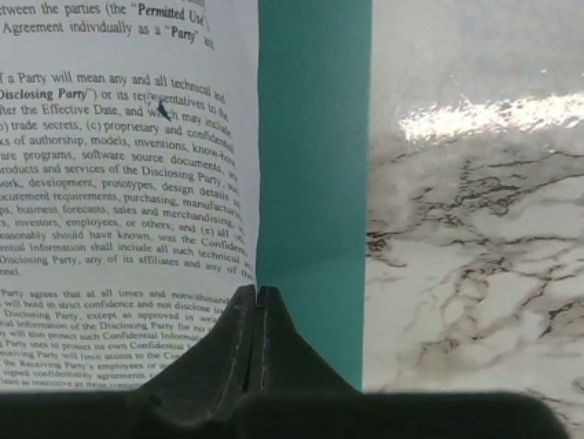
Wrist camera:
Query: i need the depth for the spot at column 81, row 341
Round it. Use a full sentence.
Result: The spot at column 81, row 341 lies at roughly 0.18 meters from the camera.
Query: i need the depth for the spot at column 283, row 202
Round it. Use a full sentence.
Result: The spot at column 283, row 202 lies at roughly 0.16 meters from the camera.
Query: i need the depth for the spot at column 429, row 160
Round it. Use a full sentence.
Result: The spot at column 429, row 160 lies at roughly 0.15 meters from the camera.
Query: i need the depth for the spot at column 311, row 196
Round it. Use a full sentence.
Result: The spot at column 311, row 196 lies at roughly 0.16 meters from the camera.
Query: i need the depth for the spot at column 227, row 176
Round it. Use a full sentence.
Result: The spot at column 227, row 176 lies at roughly 0.16 meters from the camera.
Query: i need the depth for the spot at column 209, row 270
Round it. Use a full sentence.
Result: The spot at column 209, row 270 lies at roughly 0.17 meters from the camera.
